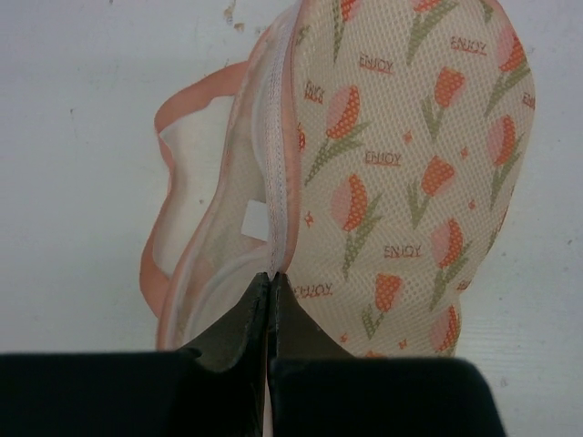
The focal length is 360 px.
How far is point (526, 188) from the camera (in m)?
0.243
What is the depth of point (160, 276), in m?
0.258
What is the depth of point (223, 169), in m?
0.237
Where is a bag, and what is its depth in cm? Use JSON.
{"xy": [383, 113], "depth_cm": 20.6}
